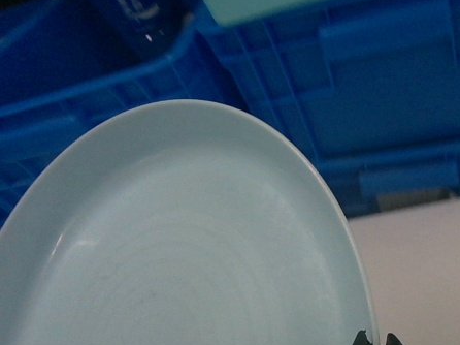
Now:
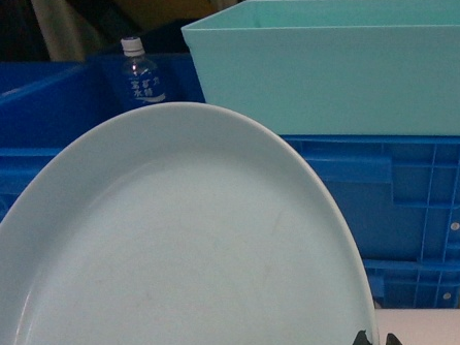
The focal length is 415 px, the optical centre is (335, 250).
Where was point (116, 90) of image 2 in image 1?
[106, 15]
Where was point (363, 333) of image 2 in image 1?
on the gripper
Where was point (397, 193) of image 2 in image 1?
out of view
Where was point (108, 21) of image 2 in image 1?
out of view
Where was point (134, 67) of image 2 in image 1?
out of view
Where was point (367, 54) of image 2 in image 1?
out of view
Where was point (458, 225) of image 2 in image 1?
out of view
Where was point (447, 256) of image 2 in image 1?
out of view
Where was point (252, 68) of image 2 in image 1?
out of view
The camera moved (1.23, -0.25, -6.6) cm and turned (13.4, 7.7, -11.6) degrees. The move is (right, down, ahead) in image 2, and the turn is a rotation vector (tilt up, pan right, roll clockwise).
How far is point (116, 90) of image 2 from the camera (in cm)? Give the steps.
Same point in image 1: (106, 15)
Lens distortion: small
With the camera's turn undone = (106, 15) rotated by (-13.4, -7.7, 11.6) degrees = (101, 74)
Shift in y = 74 - 90 = -16 px
Pixels from centre = 74 - 250 = -176 px
Depth = (focal length · move down - pixels from centre · move ahead) / shift = (415 · (-0.25) - (-176) · (-6.6)) / (-16) = (-103.75 - 1161.6) / (-16) = -1265.35 / (-16) = 79.1 cm
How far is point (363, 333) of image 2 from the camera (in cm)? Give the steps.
Same point in image 1: it moves with the camera, so can't triangulate
Depth ≈ 9.5 cm
